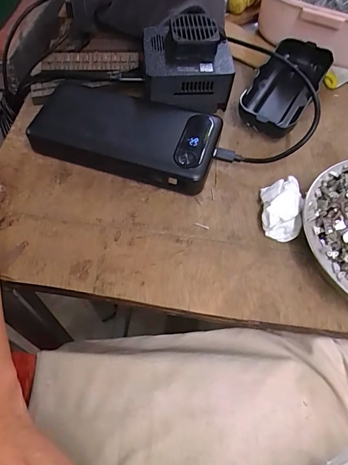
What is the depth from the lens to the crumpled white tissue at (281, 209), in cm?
27.0
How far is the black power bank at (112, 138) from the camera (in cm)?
30.7
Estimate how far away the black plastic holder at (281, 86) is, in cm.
33.1
